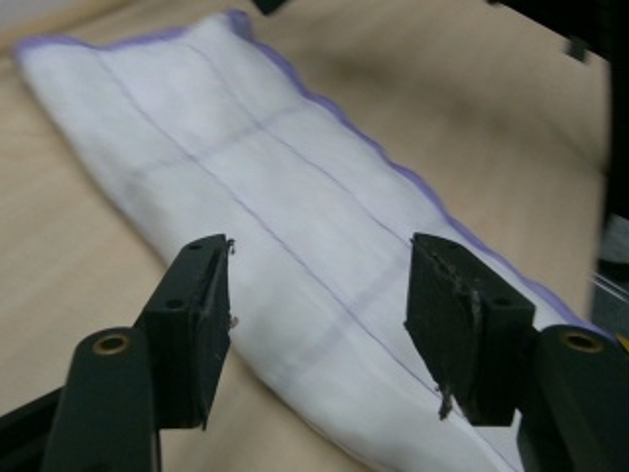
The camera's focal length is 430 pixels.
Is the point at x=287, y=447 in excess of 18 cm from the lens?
Nope.
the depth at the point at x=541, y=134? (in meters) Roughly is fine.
0.30 m.
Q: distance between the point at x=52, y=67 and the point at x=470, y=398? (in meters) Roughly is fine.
0.22 m.
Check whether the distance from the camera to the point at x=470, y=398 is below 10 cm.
Yep.
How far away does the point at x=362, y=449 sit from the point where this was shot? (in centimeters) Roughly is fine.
14 cm.
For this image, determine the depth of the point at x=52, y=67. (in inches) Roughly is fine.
7 in.
